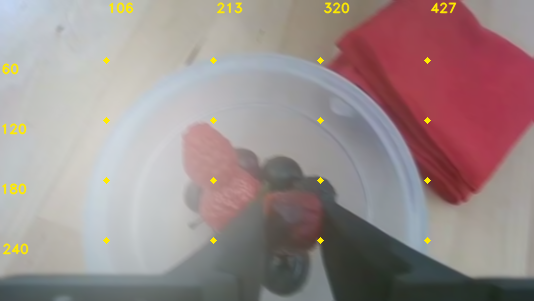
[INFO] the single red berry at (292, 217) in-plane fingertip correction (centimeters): right by 0.0; up by 0.8
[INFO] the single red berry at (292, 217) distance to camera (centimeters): 9.4
